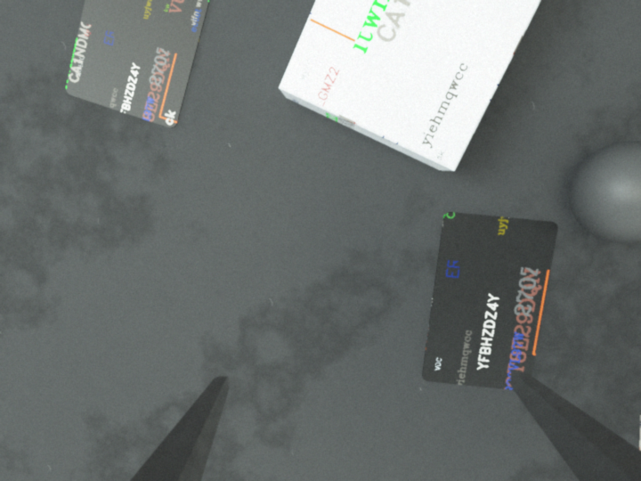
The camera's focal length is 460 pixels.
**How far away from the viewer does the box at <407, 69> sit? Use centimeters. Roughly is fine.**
18 centimeters

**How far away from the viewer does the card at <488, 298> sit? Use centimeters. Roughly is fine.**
22 centimeters

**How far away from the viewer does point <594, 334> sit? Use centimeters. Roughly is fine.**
23 centimeters

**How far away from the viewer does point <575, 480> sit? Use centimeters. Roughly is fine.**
24 centimeters

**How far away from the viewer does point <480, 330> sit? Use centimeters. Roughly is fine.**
23 centimeters

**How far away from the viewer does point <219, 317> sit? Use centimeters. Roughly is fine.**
23 centimeters

